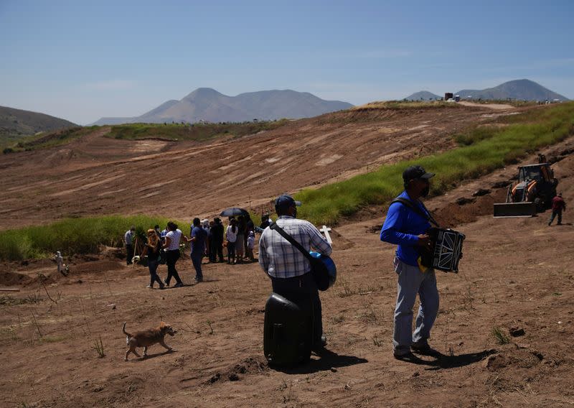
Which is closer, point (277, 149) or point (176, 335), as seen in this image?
point (176, 335)

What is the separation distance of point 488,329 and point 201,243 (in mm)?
8803

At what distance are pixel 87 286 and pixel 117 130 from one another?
57986mm

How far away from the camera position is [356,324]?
8.27 meters

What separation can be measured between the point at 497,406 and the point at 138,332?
460cm

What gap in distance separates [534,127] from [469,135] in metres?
3.44

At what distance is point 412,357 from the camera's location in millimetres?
6301

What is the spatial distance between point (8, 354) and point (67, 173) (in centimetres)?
3816

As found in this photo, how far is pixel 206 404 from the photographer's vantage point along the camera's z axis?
18.7ft

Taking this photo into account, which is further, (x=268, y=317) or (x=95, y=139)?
(x=95, y=139)

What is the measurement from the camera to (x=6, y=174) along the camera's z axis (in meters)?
47.4

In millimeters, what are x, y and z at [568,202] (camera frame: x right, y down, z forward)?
(10063, -38, 22516)

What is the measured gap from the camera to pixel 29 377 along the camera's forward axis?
24.5ft

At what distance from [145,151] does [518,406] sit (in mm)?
54691

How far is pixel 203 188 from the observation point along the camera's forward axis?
35.1 metres

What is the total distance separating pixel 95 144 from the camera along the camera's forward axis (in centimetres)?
6241

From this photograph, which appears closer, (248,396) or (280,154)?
(248,396)

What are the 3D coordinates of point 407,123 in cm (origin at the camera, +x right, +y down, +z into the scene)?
(836, -561, 4381)

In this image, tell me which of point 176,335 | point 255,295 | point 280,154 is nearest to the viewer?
point 176,335

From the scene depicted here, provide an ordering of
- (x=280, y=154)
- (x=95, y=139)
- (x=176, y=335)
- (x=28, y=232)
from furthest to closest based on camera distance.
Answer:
(x=95, y=139) > (x=280, y=154) > (x=28, y=232) > (x=176, y=335)

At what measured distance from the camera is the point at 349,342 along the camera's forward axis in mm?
7355

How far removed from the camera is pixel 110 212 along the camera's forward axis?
103 feet

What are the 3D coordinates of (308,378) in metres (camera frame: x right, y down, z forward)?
(0.21, 1.70, 6.13)
